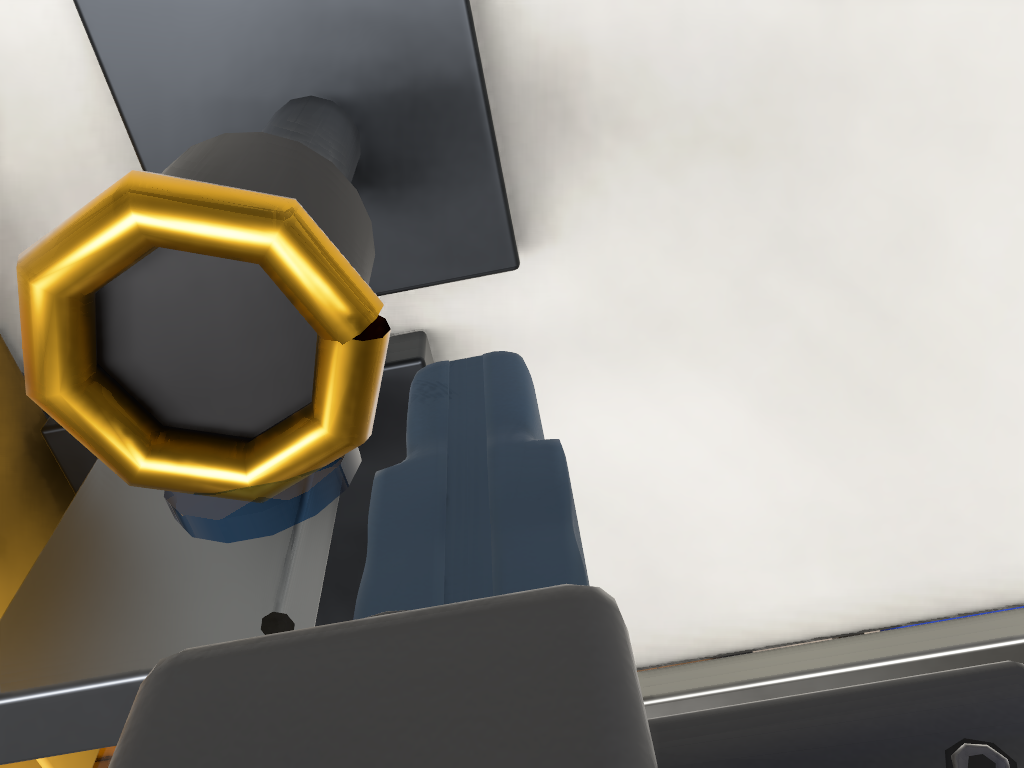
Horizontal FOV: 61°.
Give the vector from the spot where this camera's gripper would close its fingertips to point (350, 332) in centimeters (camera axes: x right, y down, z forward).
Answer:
(-2.9, -1.8, 2.9)

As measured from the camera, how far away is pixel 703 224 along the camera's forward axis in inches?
15.51

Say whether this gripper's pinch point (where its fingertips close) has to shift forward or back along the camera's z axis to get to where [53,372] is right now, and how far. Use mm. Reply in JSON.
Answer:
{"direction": "forward", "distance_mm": 30}

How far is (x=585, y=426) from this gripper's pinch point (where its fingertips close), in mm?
293

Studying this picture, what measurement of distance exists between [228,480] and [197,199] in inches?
2.65

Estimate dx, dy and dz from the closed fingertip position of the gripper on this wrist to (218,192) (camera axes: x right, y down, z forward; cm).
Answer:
(-5.4, -4.5, 1.7)

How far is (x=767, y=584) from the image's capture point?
511 millimetres

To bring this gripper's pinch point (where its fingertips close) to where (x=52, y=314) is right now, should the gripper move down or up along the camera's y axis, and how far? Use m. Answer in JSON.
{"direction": "up", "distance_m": 0.021}

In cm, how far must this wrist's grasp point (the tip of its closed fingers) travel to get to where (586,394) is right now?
28.2

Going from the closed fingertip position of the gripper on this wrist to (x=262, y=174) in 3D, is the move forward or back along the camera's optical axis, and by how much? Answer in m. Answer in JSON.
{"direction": "forward", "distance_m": 0.051}

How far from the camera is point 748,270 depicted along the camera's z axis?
40.7 centimetres

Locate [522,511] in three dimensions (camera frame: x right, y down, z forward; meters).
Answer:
(0.001, 0.016, 0.111)

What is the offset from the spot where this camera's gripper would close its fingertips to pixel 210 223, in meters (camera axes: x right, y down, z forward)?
(-0.054, -0.039, 0.015)

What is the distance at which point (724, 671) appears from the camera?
528 millimetres

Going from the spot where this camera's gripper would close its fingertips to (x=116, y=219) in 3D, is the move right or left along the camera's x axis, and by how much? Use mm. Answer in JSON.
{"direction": "left", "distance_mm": 72}

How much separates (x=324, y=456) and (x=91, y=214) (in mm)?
71

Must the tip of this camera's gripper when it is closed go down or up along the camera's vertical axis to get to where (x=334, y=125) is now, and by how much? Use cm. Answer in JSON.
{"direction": "up", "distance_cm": 10.0}

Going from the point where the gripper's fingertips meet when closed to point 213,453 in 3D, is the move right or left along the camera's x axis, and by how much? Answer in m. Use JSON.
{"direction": "left", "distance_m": 0.065}

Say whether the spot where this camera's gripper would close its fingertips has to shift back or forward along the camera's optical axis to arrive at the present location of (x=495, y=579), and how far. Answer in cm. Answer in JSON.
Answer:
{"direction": "back", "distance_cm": 5.7}

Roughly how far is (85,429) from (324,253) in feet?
0.228
